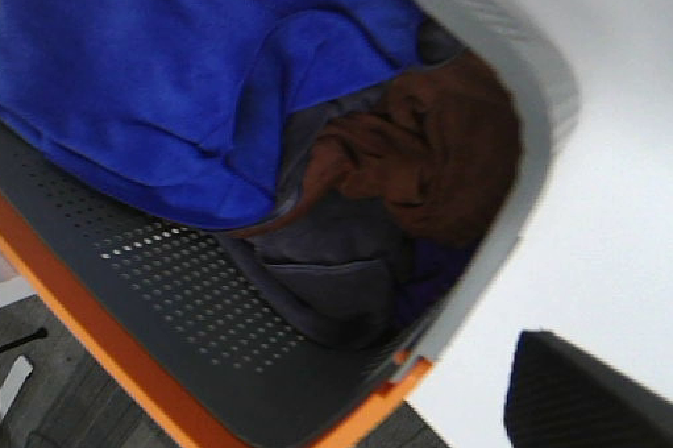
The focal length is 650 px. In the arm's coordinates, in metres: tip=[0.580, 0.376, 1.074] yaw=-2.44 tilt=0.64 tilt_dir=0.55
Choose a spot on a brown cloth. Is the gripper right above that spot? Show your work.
Brown cloth: at (432, 146)
Where the gripper would land: (583, 147)
Gap right in the image ~ -0.074 m
Gap up in the image ~ -0.003 m
Image right, in the arm's axes = (cos(yaw), sin(yaw)) = (cos(-2.44), sin(-2.44)) = (-0.764, -0.645)
Image up, in the arm's axes = (-sin(yaw), cos(yaw)) = (0.645, -0.764)
Move = gap right * image right + gap up * image up = -0.074 * (-0.764, -0.645) + (-0.003) * (0.645, -0.764) = (0.055, 0.050) m
Target = tip + move = (0.580, 0.376) + (0.055, 0.050) = (0.635, 0.426) m
Length of the move = sqrt(0.055**2 + 0.050**2) = 0.074 m
Lined up (within 0.02 m)? 0.074 >= 0.02, so no
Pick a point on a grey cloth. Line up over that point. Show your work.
Grey cloth: at (339, 278)
Where the gripper would land: (583, 147)
Gap right in the image ~ -0.112 m
Gap up in the image ~ -0.086 m
Image right, in the arm's axes = (cos(yaw), sin(yaw)) = (cos(-2.44), sin(-2.44)) = (-0.764, -0.645)
Image up, in the arm's axes = (-sin(yaw), cos(yaw)) = (0.645, -0.764)
Move = gap right * image right + gap up * image up = -0.112 * (-0.764, -0.645) + (-0.086) * (0.645, -0.764) = (0.030, 0.138) m
Target = tip + move = (0.580, 0.376) + (0.030, 0.138) = (0.610, 0.514) m
Length of the move = sqrt(0.030**2 + 0.138**2) = 0.141 m
Lined up to begin with (within 0.02 m)? 0.141 >= 0.02, so no
